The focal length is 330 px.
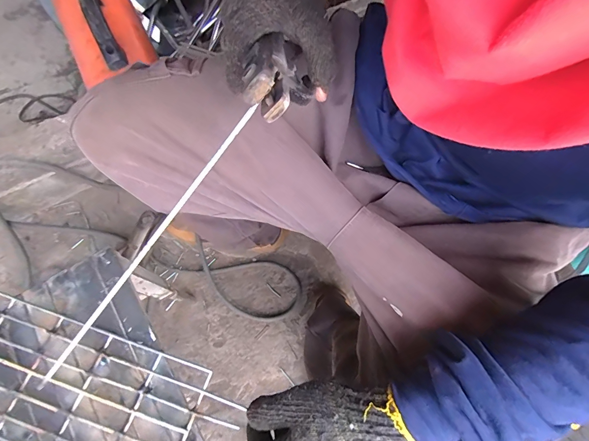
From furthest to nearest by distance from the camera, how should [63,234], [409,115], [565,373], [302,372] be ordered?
[63,234]
[302,372]
[409,115]
[565,373]

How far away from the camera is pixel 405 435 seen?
22.4 cm

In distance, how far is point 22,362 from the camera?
32.6 cm

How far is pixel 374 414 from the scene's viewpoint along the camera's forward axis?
235 mm

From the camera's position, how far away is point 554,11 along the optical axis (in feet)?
0.408

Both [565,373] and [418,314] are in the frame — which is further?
[418,314]

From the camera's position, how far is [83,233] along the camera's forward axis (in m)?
0.773

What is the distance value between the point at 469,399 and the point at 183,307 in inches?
24.84

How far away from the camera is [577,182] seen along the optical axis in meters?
0.259

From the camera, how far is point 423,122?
255 millimetres

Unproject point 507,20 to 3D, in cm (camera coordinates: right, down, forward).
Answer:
(9.2, -8.7, 14.3)

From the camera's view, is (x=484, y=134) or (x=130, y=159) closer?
(x=484, y=134)

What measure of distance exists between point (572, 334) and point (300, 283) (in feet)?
1.892

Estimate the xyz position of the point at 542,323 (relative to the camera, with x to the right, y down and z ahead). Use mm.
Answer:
(170, 70, 226)

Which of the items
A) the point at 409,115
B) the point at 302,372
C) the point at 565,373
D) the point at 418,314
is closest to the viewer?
the point at 565,373

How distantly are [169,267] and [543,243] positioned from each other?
2.284ft

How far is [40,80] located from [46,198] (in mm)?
790

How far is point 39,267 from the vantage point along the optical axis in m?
0.751

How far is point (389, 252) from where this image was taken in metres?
0.310

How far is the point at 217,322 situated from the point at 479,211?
0.573m

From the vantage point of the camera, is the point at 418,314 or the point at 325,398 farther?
the point at 418,314

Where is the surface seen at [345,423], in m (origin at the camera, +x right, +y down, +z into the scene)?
(0.038, 0.148, 0.242)

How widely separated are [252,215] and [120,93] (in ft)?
0.575
